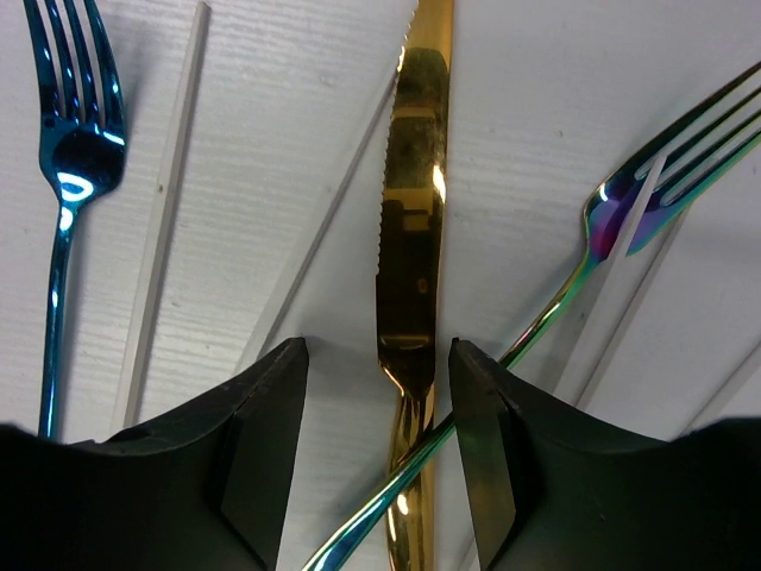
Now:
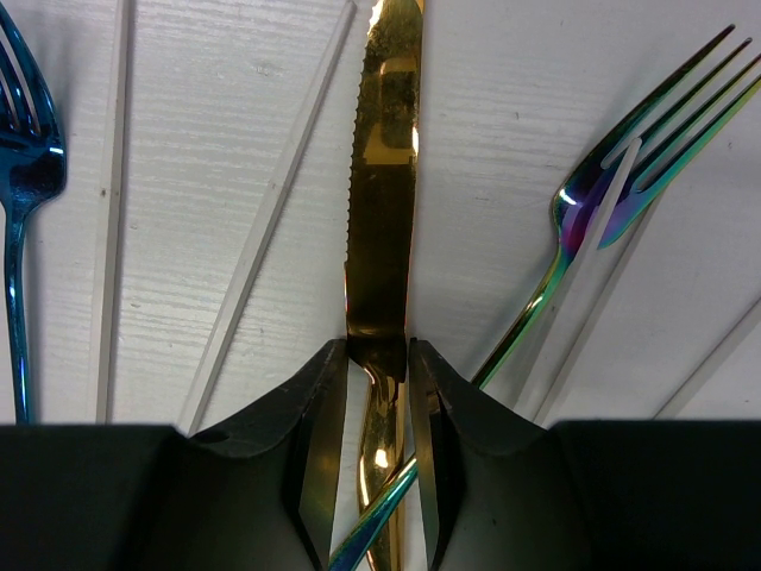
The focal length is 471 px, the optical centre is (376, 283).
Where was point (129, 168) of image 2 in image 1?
[186, 167]
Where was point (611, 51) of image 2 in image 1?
[648, 79]
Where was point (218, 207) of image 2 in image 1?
[270, 209]
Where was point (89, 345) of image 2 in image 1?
[125, 344]
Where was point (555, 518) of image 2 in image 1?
on the gripper
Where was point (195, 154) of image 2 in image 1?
[253, 156]
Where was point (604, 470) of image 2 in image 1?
on the gripper
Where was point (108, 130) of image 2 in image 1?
[171, 129]
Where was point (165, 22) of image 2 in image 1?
[238, 31]
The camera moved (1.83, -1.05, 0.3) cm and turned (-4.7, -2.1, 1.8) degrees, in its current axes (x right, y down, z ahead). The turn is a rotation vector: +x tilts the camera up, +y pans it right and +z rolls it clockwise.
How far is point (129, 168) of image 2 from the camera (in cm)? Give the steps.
Match in image 1: (186, 167)
Lens distortion: small
Without the rotation = (186, 167) rotated by (4.7, 2.1, -1.8) degrees = (197, 133)
Disparity in x = 197 - 129 = 68 px
Pixels from centre = 197 - 376 = -179 px
Depth = (focal length * move right - pixels from centre * move ahead) / disparity = (471 * 1.83 - (-179) * 0.3) / 68 = (861.93 - (-53.7)) / 68 = 915.63 / 68 = 13.5 cm
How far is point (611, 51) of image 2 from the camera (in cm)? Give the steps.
Match in image 1: (648, 79)
Lens distortion: small
Without the rotation = (648, 79) rotated by (4.7, 2.1, -1.8) degrees = (676, 17)
Disparity in x = 676 - 611 = 65 px
Pixels from centre = 676 - 376 = 300 px
Depth = (focal length * move right - pixels from centre * move ahead) / disparity = (471 * 1.83 - 300 * 0.3) / 65 = (861.93 - 90) / 65 = 771.93 / 65 = 11.9 cm
